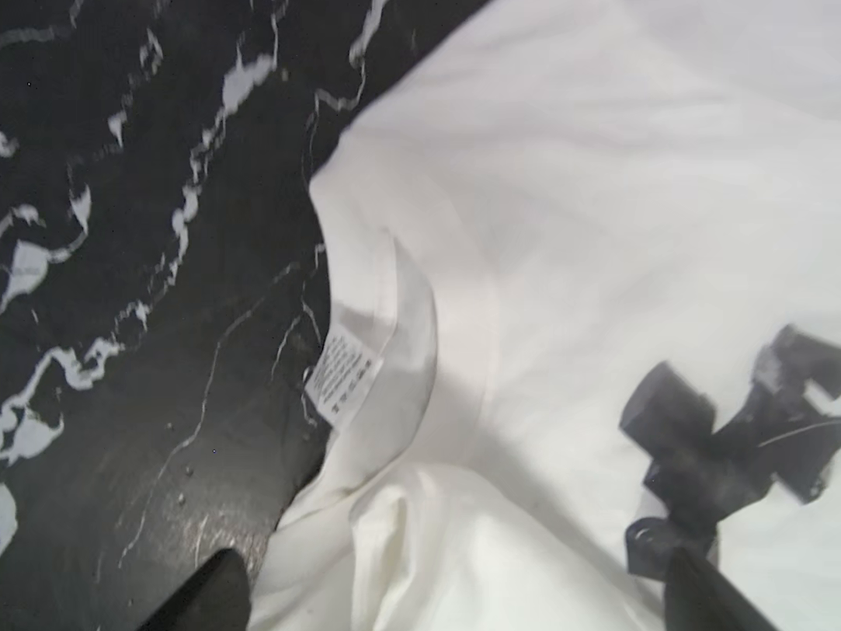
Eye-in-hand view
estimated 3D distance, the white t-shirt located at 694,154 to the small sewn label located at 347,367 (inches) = 7.2
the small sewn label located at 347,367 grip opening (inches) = 0.9
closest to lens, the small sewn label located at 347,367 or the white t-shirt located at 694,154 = small sewn label
